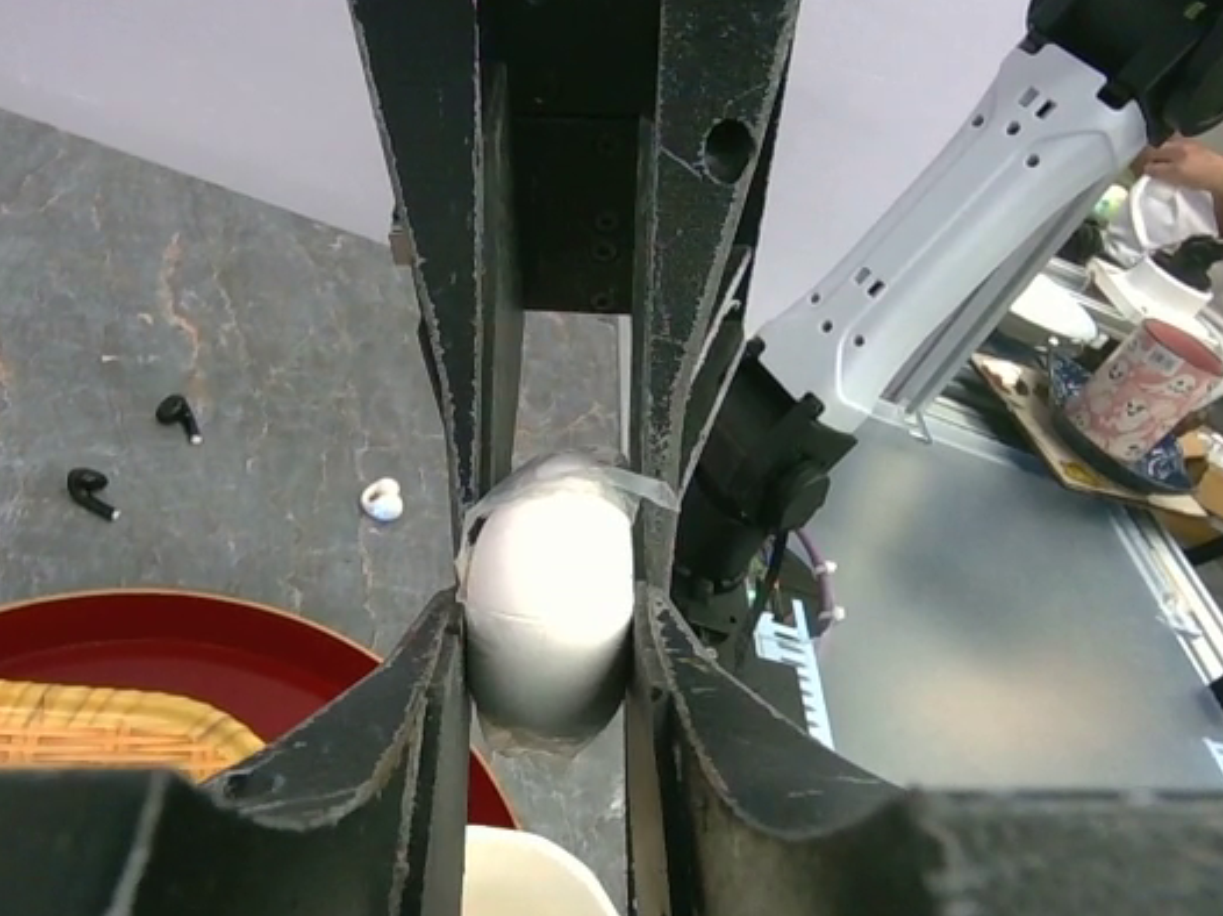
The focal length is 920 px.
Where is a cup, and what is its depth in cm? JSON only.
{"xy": [1163, 373], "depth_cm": 83.4}
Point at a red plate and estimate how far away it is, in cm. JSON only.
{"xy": [259, 663], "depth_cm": 41.4}
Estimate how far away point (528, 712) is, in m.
0.12
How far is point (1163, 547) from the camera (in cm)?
86.1
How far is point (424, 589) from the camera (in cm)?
49.4
